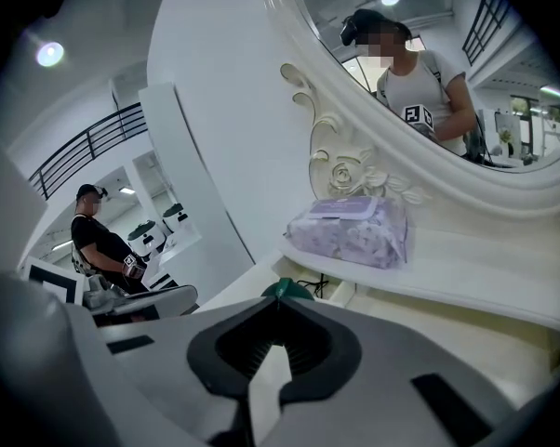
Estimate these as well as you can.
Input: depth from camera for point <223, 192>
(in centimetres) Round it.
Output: 85 cm
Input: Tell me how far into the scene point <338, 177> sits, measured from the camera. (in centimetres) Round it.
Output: 22 cm
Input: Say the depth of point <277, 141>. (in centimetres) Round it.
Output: 34 cm
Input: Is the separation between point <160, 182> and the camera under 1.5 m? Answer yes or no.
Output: no
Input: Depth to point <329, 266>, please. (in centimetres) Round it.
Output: 19 cm
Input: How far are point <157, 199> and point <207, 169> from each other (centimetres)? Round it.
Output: 370 cm
